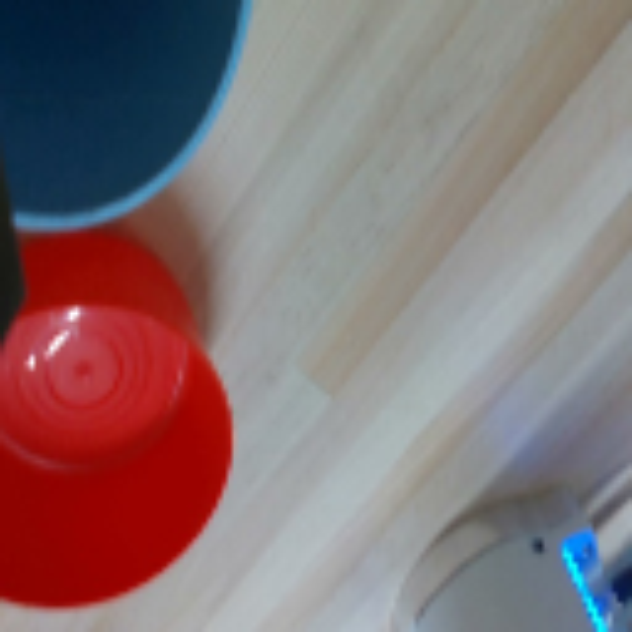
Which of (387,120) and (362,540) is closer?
(387,120)

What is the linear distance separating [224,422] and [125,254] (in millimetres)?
69

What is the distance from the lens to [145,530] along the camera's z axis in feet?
0.928

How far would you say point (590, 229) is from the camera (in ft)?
1.084

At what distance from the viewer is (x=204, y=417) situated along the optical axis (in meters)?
0.280

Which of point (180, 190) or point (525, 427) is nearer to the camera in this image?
point (180, 190)

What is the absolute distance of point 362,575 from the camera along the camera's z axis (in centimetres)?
43.4

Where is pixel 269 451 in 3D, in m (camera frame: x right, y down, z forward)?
(-0.027, 0.057, 0.339)

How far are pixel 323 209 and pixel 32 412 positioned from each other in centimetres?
14.6

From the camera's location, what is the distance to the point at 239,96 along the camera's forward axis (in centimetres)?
23.3

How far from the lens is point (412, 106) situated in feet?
0.849

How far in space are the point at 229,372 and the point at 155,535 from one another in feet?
0.215

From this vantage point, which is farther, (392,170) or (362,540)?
(362,540)

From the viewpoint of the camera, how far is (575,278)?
0.347 metres

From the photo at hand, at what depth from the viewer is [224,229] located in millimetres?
260

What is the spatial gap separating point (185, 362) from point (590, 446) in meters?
0.306

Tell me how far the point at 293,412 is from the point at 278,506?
60mm

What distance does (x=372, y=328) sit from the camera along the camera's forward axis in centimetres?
31.7

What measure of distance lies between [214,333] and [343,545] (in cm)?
17.6

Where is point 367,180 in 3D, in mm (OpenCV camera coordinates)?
(23, -45, 270)

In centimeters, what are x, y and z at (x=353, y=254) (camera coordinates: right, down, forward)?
(1.7, -2.1, 28.8)
